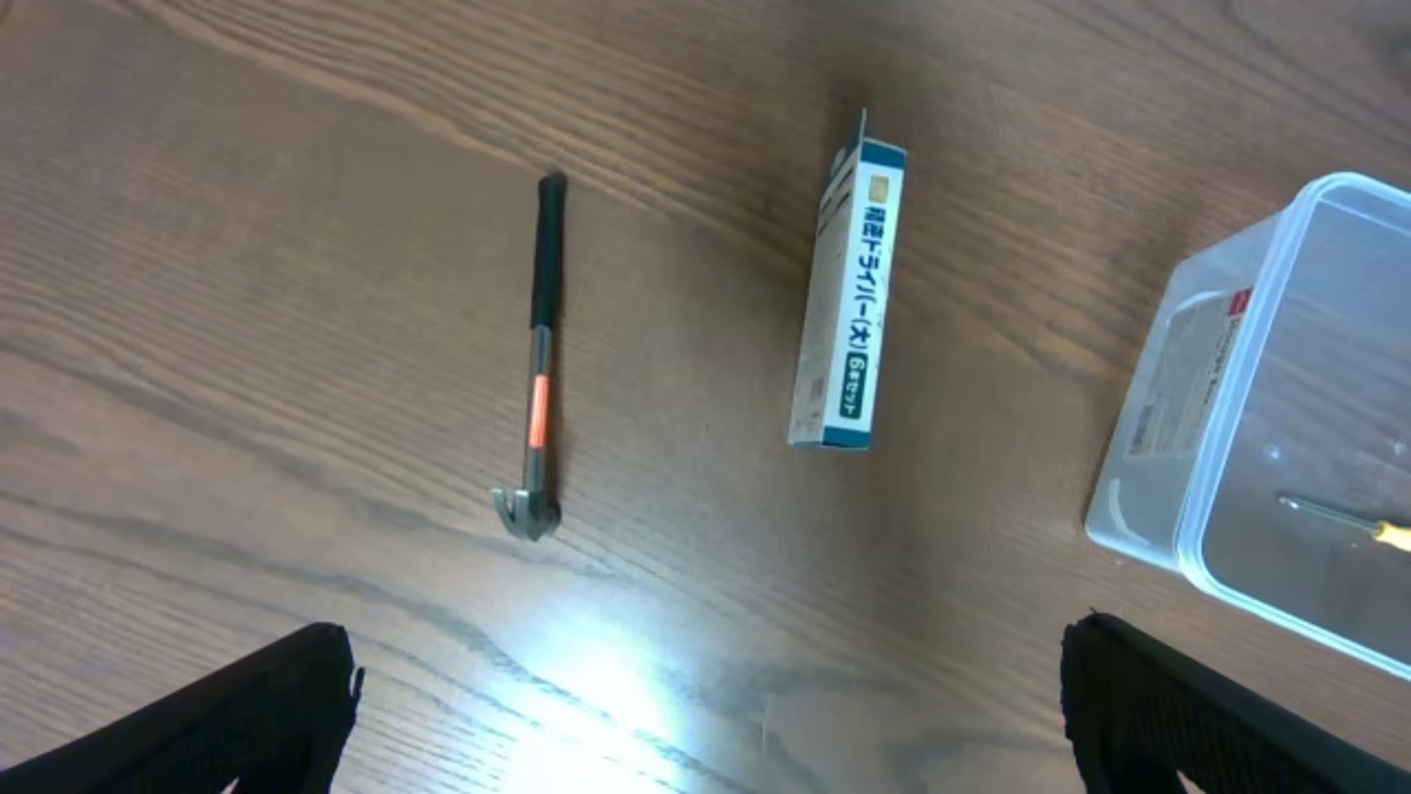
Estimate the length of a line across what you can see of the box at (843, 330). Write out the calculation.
True size ≈ 13.5 cm
Edge pixels: (828, 447), (870, 136)
Apparent size = √((870 - 828)² + (447 - 136)²) = 314 px
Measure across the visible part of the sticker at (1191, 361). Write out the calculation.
True size ≈ 8.0 cm
Edge pixels: (1159, 454), (1214, 298)
Apparent size = √((1214 - 1159)² + (454 - 298)²) = 165 px
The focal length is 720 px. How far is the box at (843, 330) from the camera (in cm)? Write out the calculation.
Depth = focal length · true size / apparent size = 720 · 13.5 / 314 = 31.0 cm
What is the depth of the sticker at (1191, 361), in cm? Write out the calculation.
Depth = focal length · true size / apparent size = 720 · 8.0 / 165 = 34.9 cm
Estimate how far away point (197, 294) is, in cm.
37.2
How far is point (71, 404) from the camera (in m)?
0.365
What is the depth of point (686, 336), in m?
0.378
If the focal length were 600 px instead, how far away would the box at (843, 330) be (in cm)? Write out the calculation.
Depth = focal length · true size / apparent size = 600 · 13.5 / 314 = 25.8 cm
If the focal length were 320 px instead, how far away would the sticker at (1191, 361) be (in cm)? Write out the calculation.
Depth = focal length · true size / apparent size = 320 · 8.0 / 165 = 15.5 cm
